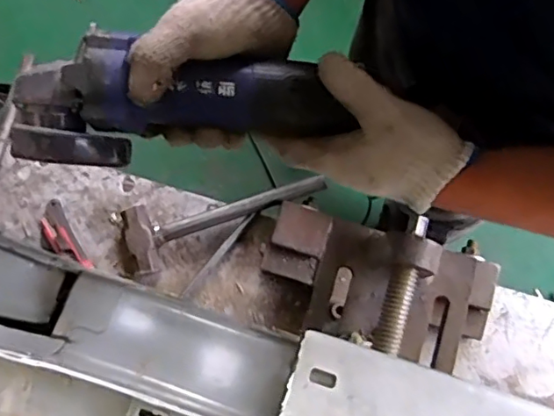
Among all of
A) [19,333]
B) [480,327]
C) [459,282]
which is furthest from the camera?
[480,327]

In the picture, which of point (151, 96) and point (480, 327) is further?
point (480, 327)

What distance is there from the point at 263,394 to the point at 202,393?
45mm

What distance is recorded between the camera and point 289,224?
84.6 centimetres

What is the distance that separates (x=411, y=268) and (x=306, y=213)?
28.7cm

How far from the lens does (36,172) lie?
37.12 inches

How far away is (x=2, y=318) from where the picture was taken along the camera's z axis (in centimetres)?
43.9

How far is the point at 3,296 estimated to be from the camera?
17.54 inches

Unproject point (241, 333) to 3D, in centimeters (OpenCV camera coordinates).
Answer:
(-2.7, 9.7, 44.5)

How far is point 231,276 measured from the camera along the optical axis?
0.889 metres

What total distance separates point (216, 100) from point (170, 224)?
495 mm

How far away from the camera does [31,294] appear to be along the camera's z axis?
1.490 ft

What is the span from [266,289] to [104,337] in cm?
46.0

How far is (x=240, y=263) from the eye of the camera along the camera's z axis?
35.18 inches

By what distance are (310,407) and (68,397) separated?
6.91 inches

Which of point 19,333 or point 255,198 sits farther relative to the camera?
point 255,198

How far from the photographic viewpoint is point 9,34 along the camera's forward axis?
151.7cm

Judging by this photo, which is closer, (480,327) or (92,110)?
(92,110)

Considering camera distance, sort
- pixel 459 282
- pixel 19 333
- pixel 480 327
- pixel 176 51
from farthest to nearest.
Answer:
pixel 480 327 → pixel 459 282 → pixel 19 333 → pixel 176 51

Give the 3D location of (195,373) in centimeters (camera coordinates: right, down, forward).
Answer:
(-6.1, 12.4, 43.5)

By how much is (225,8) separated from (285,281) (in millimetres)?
553

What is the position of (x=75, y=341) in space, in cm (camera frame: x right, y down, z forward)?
(-15.1, 10.0, 43.9)

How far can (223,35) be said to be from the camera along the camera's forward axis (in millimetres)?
402
